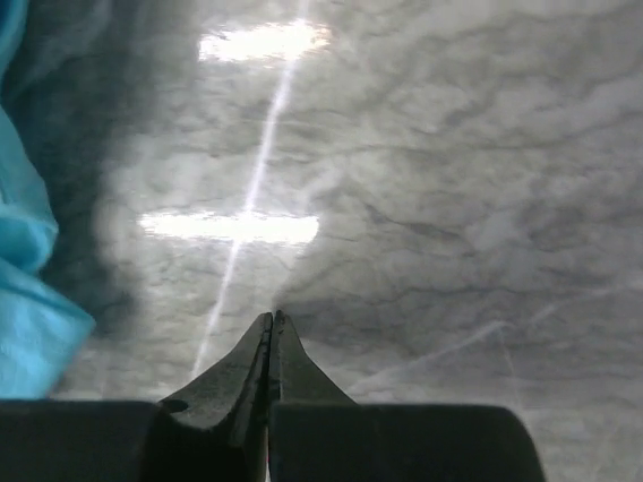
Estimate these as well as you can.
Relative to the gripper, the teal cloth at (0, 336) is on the left.
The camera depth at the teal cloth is 14.6 centimeters.
